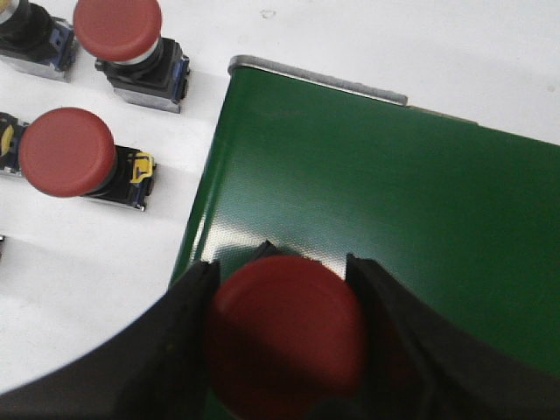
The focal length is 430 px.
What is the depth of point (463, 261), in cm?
17.9
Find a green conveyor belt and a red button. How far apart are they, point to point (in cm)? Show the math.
Green conveyor belt: at (375, 201), depth ≈ 18.2 cm
Red button: at (286, 334), depth ≈ 9.8 cm
Gap across the image ≈ 4.8 cm
Depth gap = 18.2 - 9.8 = 8.4 cm
Distance = √(gap across the image² + depth gap²) = √(4.8² + 8.4²) = 9.7 cm
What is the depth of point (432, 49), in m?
0.269
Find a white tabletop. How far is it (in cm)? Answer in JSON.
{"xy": [80, 254], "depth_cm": 24.2}
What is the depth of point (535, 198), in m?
0.183
